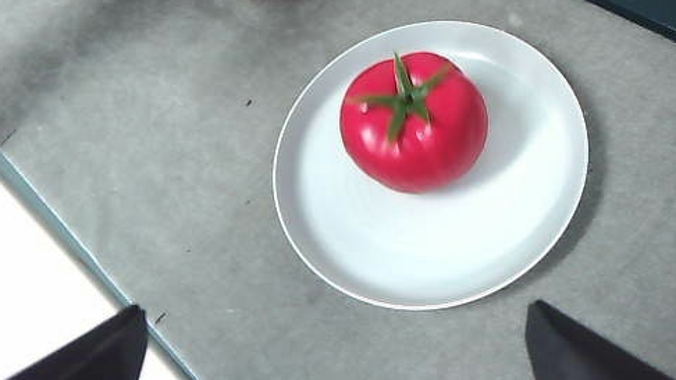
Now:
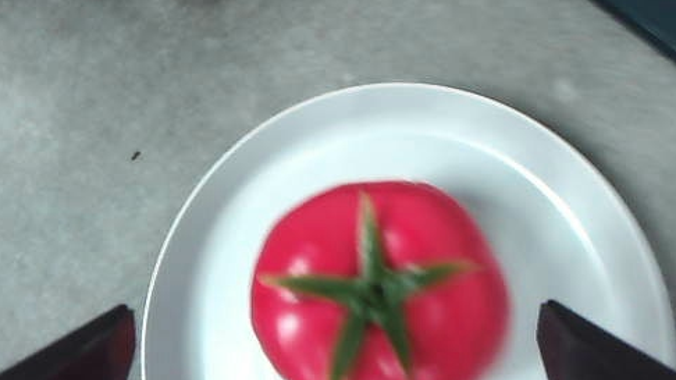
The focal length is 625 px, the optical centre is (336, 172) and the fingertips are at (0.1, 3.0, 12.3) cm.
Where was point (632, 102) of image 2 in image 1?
[553, 19]
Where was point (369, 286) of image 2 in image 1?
[405, 96]
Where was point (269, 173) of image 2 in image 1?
[339, 92]
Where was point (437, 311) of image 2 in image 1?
[442, 100]
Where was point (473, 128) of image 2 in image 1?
[461, 43]
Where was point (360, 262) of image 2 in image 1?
[402, 83]
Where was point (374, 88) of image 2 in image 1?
[400, 30]
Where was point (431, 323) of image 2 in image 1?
[440, 106]
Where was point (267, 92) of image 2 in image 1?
[331, 52]
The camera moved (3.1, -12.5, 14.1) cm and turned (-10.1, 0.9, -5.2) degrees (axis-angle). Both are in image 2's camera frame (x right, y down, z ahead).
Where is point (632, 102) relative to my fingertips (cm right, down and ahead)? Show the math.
Same point in image 1: (553, 19)
Lens distortion: small
Without the rotation = (553, 19) rotated by (10.1, -0.9, 5.2) degrees = (573, -81)
Disparity in y = -81 - 102 = -183 px
Pixels from centre = -81 - 172 = -253 px
Depth = (focal length · move down - pixels from centre · move ahead) / disparity = (625 · (-12.5) - (-253) · 14.1) / (-183) = (-7812.5 - (-3567.3)) / (-183) = -4245.2 / (-183) = 23.2 cm
Right of the camera = (x - centre x) · depth / focal length = (632 - 336) · 23.2 / 625 = 11.0 cm
Down from the camera = (y - centre y) · depth / focal length = (102 - 172) · 23.2 / 625 = -2.6 cm
From the fingertips = (right, down, depth) - fingertips = (11.0, -2.6, 23.2) - (0.1, 3.0, 12.3) = (10.9, -5.6, 10.9) cm
If I closed now, would that point be between the fingertips? no
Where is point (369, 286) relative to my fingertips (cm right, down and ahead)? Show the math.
Same point in image 1: (405, 96)
Lens distortion: small
Without the rotation = (405, 96) rotated by (10.1, -0.9, 5.2) degrees = (409, -13)
Disparity in y = -13 - 286 = -299 px
Pixels from centre = -13 - 172 = -185 px
Depth = (focal length · move down - pixels from centre · move ahead) / disparity = (625 · (-12.5) - (-185) · 14.1) / (-299) = (-7812.5 - (-2608.5)) / (-299) = -5204 / (-299) = 17.4 cm
Right of the camera = (x - centre x) · depth / focal length = (369 - 336) · 17.4 / 625 = 0.9 cm
Down from the camera = (y - centre y) · depth / focal length = (286 - 172) · 17.4 / 625 = 3.2 cm
From the fingertips = (right, down, depth) - fingertips = (0.9, 3.2, 17.4) - (0.1, 3.0, 12.3) = (0.8, 0.2, 5.1) cm
If I closed now, would that point be between the fingertips? no
